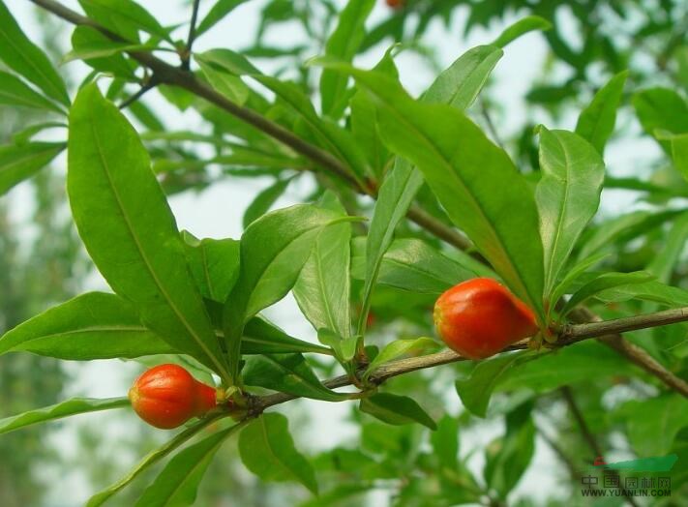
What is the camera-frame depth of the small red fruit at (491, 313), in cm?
27.7
